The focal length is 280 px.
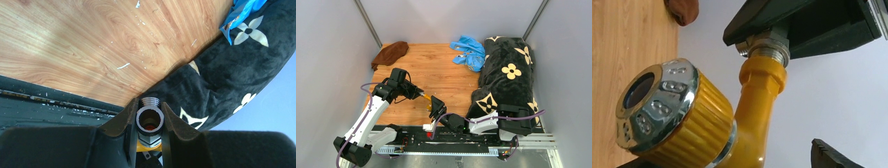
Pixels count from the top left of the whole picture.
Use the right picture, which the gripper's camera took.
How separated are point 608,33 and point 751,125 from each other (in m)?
0.344

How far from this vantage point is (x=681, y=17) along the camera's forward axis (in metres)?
0.700

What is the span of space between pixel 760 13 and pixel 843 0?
2.14 inches

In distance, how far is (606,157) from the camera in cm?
39.3

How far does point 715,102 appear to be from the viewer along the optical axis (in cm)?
9.8

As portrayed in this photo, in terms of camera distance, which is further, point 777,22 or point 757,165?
point 777,22

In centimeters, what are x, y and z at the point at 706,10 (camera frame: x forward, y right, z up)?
(79.2, -8.9, 20.1)

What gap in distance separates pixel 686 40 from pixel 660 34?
163 mm

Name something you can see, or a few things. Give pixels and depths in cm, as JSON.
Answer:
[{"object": "brass-orange bent tap spout", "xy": [747, 162], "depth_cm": 11.6}]

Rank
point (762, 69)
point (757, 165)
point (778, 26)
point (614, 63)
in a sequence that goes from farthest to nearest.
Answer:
point (614, 63) → point (778, 26) → point (762, 69) → point (757, 165)

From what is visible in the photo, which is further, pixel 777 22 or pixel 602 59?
pixel 602 59

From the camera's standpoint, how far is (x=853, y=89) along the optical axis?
2.487 feet

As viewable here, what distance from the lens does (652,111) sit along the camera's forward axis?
0.089m

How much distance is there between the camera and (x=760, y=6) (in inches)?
6.58

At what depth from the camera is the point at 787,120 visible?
0.748 m

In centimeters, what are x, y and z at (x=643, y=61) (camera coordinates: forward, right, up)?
(53.5, -17.8, 4.2)

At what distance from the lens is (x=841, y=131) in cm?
74.4

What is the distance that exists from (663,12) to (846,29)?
21.95 inches
